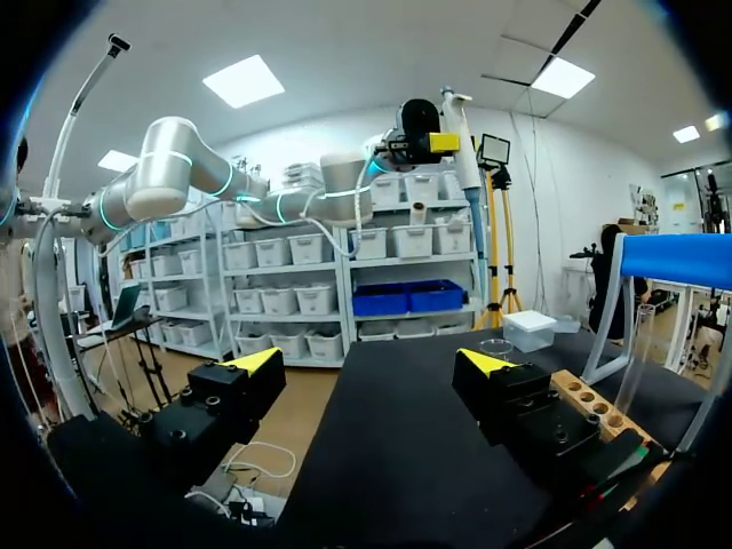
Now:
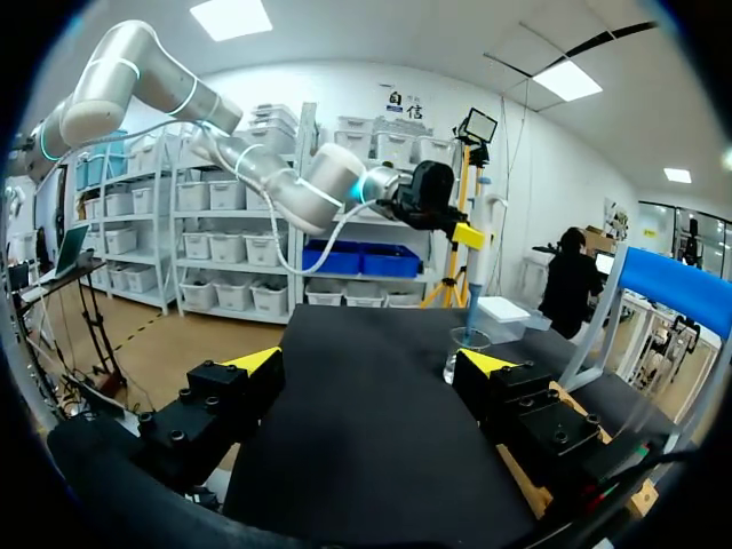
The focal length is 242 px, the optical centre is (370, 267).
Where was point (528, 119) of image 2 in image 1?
[539, 128]
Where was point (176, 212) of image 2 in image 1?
[225, 271]
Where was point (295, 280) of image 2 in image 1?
[348, 325]
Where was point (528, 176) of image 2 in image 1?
[552, 185]
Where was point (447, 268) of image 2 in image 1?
[491, 293]
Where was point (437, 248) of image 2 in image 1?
[479, 277]
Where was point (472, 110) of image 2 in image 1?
[484, 136]
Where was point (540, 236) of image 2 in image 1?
[575, 242]
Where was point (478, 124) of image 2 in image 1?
[492, 147]
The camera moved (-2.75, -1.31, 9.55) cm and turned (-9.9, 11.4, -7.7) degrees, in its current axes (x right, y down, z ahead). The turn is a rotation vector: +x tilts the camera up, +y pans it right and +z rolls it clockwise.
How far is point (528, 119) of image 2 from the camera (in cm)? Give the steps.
Same point in image 1: (539, 128)
Lens distortion: too large to triangulate
Estimated depth ≈ 207.2 cm
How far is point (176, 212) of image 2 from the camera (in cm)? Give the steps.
Same point in image 1: (225, 271)
Lens distortion: too large to triangulate
Estimated depth ≈ 151.1 cm
